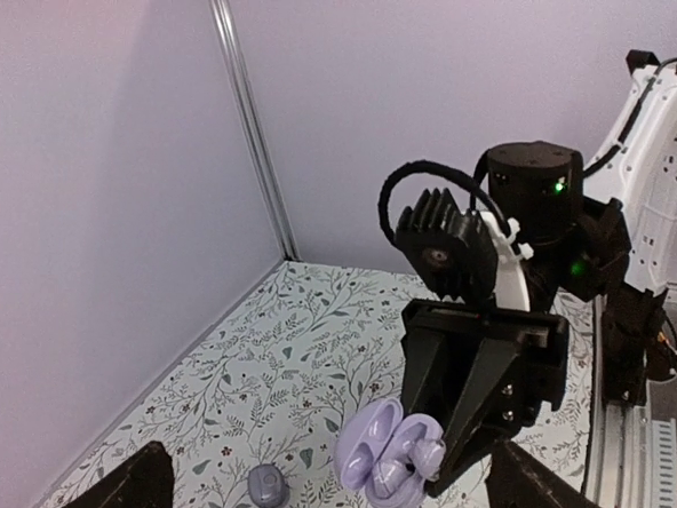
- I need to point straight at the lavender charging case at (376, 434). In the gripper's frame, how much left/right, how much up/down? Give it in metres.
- 0.021 metres to the right, 0.049 metres down
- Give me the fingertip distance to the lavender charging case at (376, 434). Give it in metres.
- approx. 0.075 metres
